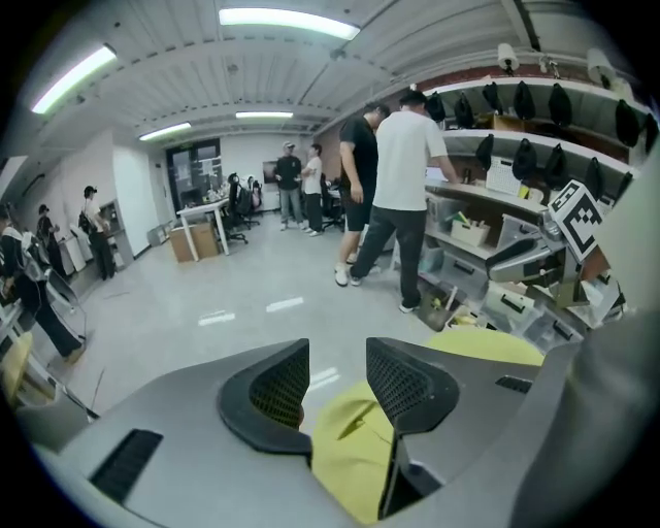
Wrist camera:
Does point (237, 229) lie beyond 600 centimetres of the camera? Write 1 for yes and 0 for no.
0
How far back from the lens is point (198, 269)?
167.5 centimetres
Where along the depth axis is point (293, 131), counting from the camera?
375.4 centimetres
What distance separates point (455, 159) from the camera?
129.1 centimetres
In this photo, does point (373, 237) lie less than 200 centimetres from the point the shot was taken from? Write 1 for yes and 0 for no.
1
